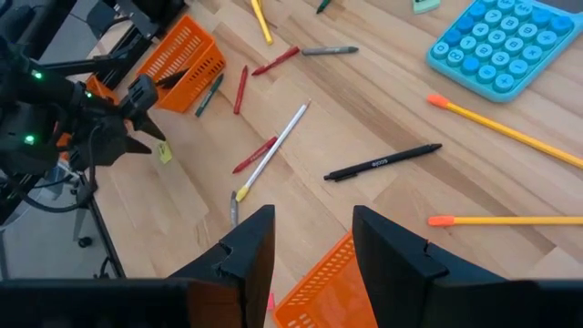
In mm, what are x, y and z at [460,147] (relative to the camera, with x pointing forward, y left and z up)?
(335, -197, 22)

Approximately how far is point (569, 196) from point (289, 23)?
0.436m

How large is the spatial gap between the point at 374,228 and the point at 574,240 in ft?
1.024

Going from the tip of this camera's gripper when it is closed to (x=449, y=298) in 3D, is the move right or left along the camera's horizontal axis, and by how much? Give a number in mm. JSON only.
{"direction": "right", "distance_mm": 19}

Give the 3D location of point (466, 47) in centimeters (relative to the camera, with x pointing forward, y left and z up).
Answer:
(33.4, -20.5, 13.6)

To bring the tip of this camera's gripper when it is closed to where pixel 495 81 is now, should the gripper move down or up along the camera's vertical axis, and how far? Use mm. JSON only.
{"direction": "up", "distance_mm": 110}

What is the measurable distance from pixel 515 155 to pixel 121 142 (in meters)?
0.475

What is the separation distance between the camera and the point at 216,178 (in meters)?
0.471

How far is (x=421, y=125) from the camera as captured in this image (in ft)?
1.179

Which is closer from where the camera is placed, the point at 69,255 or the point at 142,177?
the point at 142,177

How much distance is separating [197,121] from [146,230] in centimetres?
20.7

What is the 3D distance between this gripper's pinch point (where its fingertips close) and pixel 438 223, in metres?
0.262

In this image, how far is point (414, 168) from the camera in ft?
1.149

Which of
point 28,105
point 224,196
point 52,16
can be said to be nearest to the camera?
point 28,105

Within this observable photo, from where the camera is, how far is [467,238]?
0.309 meters

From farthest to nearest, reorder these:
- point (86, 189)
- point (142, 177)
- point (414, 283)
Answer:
point (86, 189) → point (142, 177) → point (414, 283)

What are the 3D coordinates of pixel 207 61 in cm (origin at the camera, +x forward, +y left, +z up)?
(49.3, 13.6, 17.6)

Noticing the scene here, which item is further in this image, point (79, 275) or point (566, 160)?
point (79, 275)

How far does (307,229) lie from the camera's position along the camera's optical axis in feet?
1.266

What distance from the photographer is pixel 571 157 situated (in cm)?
28.6

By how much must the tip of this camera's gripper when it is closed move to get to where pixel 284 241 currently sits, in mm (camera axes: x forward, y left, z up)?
(286, 15, -82)

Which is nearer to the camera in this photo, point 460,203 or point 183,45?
point 460,203

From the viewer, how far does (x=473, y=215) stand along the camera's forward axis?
1.025 feet

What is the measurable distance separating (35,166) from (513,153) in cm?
53.2

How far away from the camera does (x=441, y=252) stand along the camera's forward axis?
70 millimetres

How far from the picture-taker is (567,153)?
29.2 cm

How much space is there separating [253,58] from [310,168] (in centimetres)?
22.9
